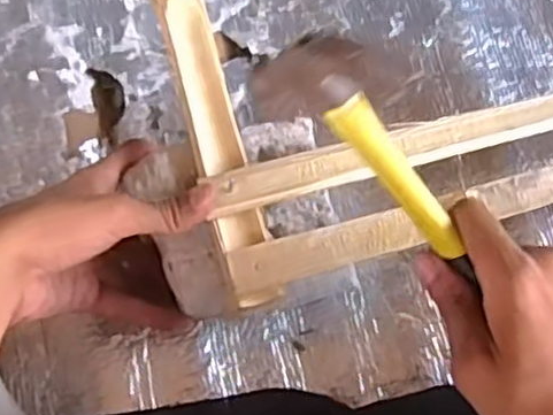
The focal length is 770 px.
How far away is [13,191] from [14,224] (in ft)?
0.558

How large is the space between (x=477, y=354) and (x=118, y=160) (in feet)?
0.897

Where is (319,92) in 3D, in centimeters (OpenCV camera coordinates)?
(2.0, -5.4, 36.2)

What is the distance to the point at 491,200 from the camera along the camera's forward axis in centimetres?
49.8

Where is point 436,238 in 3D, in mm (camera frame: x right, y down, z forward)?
(80, 16, 384)

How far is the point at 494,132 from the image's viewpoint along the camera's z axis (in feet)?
1.697

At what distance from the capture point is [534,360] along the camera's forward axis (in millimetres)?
349

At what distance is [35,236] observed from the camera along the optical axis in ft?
1.426

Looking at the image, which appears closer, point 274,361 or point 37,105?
point 274,361

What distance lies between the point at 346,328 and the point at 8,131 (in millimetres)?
290

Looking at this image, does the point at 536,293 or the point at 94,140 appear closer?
the point at 536,293

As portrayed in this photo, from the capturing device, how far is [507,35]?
0.613m

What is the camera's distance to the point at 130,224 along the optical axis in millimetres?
465

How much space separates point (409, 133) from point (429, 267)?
14.1 centimetres

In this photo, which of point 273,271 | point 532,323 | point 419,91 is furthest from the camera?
point 419,91

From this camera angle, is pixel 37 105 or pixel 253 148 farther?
pixel 37 105

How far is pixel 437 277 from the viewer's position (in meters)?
0.393

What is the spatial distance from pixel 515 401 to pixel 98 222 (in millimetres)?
247

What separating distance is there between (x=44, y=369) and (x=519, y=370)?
0.337 m

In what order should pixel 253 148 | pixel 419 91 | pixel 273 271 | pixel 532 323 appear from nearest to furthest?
pixel 532 323
pixel 273 271
pixel 253 148
pixel 419 91

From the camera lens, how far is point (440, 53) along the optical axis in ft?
1.969

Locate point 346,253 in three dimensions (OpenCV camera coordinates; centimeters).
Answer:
(4.4, 2.8, 47.8)

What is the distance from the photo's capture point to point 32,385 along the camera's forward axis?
0.552 metres
